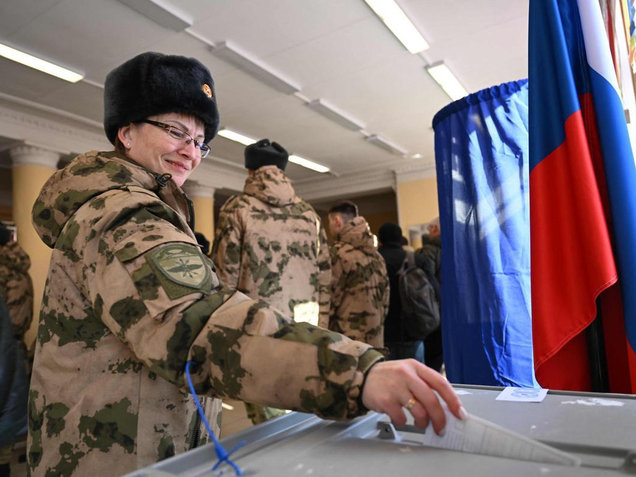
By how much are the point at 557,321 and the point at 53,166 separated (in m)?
7.54

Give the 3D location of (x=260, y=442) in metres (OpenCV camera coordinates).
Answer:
(-0.08, 0.28, 0.64)

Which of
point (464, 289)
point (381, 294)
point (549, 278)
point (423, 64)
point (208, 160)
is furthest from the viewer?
point (208, 160)

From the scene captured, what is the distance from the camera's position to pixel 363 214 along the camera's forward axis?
47.1 feet

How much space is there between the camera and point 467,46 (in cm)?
542

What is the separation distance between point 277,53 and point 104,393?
5097 mm

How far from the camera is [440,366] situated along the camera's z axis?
4.49m

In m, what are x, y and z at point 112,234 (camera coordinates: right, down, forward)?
(-0.35, -0.01, 0.79)

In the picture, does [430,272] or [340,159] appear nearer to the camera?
[430,272]

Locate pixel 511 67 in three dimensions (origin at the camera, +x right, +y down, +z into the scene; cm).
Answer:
(244, -216, 600)

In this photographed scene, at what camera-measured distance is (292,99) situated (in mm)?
6696

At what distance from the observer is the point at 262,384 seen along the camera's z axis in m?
0.67

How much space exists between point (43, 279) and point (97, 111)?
254 centimetres

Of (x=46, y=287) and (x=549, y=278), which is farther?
(x=549, y=278)

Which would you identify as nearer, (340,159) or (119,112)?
(119,112)

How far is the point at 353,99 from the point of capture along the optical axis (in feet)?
22.3

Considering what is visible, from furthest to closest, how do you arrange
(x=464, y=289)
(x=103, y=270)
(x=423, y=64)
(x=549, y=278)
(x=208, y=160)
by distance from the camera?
(x=208, y=160) → (x=423, y=64) → (x=464, y=289) → (x=549, y=278) → (x=103, y=270)

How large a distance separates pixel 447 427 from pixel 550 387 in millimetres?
694

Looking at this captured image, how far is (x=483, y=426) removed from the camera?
0.55 meters

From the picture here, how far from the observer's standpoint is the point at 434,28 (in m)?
5.01

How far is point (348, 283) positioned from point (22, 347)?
2.76 metres

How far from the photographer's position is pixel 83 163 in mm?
950

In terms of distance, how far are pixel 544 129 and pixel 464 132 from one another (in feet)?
1.62
